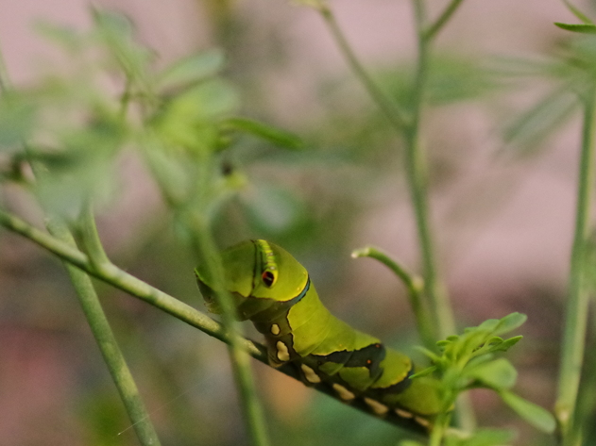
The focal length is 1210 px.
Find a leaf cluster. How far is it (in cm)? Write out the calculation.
Location: (484, 367)
Opposite edges: (440, 339), (554, 421)
Apparent span = sqrt((554 - 440)^2 + (421 - 339)^2) = 140 px
Physical span: about 1.6 cm
Distance from the camera = focal length * physical span / apparent span = 1210 * 1.6 / 140 = 13.8 cm
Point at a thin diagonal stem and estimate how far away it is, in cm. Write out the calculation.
Location: (363, 73)
Opposite edges: (319, 8), (402, 127)
Apparent span = sqrt((402 - 319)^2 + (127 - 8)^2) = 145 px
Physical span: about 2.3 cm
Distance from the camera = focal length * physical span / apparent span = 1210 * 2.3 / 145 = 19.2 cm
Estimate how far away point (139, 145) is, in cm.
12.0
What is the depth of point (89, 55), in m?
0.121
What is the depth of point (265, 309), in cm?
16.6
